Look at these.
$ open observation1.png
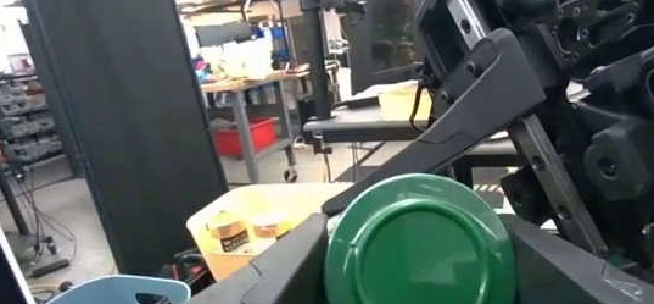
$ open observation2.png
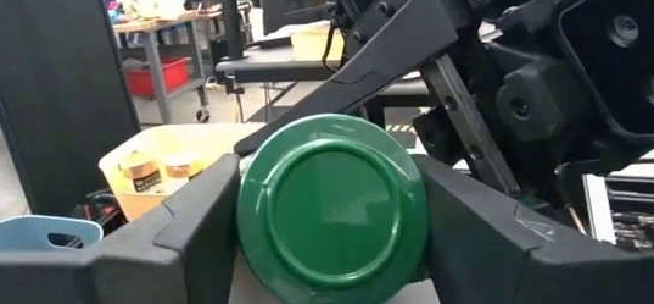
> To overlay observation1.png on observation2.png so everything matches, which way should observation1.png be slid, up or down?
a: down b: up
b
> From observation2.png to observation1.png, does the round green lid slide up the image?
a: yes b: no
b
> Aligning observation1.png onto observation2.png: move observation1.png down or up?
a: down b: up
b
